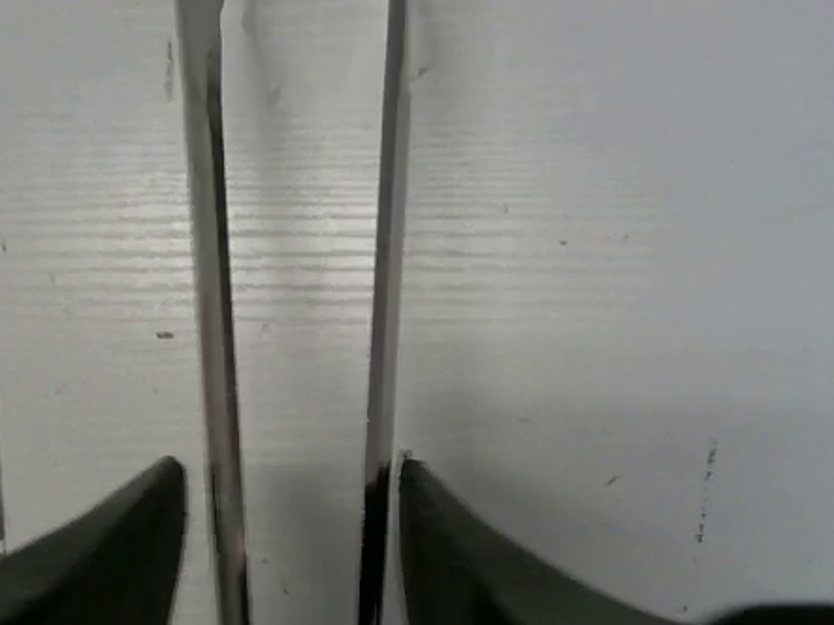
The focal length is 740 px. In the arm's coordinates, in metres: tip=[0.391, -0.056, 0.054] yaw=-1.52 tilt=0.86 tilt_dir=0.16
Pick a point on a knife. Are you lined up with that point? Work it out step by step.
Knife: pixel (383, 309)
Where the gripper would land if lowered vertically: (318, 453)
Offset right in the picture ≈ 0.016 m
Offset up in the picture ≈ 0.037 m
Picture right, in the arm's axes = (cos(yaw), sin(yaw)) = (cos(-1.52), sin(-1.52)) = (0.051, -0.999)
Picture up, in the arm's axes = (-sin(yaw), cos(yaw)) = (0.999, 0.051)
Move = offset right × picture right + offset up × picture up = 0.016 × (0.051, -0.999) + 0.037 × (0.999, 0.051) = (0.038, -0.014) m
Goal = tip + move = (0.391, -0.056) + (0.038, -0.014) = (0.429, -0.070) m
Distance to move = √(0.038² + (-0.014)²) = 0.040 m
Lined up (within 0.02 m)? 0.040 ≥ 0.02, so no
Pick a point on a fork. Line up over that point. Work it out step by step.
Fork: pixel (213, 309)
Where the gripper would land if lowered vertically: (318, 453)
Offset right in the picture ≈ -0.028 m
Offset up in the picture ≈ 0.037 m
Picture right, in the arm's axes = (cos(yaw), sin(yaw)) = (cos(-1.52), sin(-1.52)) = (0.051, -0.999)
Picture up, in the arm's axes = (-sin(yaw), cos(yaw)) = (0.999, 0.051)
Move = offset right × picture right + offset up × picture up = -0.028 × (0.051, -0.999) + 0.037 × (0.999, 0.051) = (0.036, 0.030) m
Goal = tip + move = (0.391, -0.056) + (0.036, 0.030) = (0.427, -0.026) m
Distance to move = √(0.036² + 0.030²) = 0.047 m
Lined up already (within 0.02 m)? 0.047 ≥ 0.02, so no
